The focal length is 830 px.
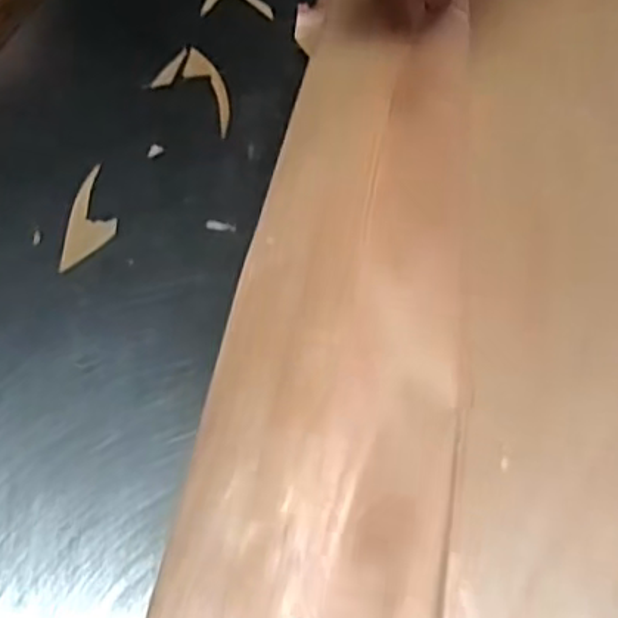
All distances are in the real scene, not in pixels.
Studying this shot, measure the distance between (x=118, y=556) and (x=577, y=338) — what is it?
45.6 cm

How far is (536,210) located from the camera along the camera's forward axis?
896 mm

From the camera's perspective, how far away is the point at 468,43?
42.41 inches

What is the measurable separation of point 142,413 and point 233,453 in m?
0.121

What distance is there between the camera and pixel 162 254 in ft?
2.943

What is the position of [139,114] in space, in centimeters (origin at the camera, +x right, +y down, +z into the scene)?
(-22.5, -25.8, 106.5)

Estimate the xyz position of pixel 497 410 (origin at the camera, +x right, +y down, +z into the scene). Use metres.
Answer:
(0.164, 0.087, 0.744)

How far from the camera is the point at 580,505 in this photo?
0.696 m

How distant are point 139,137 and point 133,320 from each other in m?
0.299

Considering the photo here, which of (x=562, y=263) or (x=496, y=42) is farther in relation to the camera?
(x=496, y=42)

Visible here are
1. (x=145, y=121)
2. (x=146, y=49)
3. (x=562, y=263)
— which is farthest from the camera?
(x=146, y=49)

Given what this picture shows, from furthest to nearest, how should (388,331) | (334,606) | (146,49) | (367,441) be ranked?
(146,49) > (388,331) > (367,441) > (334,606)

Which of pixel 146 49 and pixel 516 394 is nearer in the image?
pixel 516 394

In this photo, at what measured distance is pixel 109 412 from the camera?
29.88 inches

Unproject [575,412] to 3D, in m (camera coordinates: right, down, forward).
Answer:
(0.234, 0.088, 0.751)

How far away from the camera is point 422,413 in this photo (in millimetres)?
713

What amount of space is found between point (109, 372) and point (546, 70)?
2.149 feet

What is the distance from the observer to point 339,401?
2.356ft

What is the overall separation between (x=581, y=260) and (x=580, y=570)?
12.90 inches

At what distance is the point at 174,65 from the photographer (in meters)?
1.142

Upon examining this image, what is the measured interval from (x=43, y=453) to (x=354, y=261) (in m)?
0.335

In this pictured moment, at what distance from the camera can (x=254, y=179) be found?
954 mm

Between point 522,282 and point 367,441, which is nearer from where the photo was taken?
point 367,441
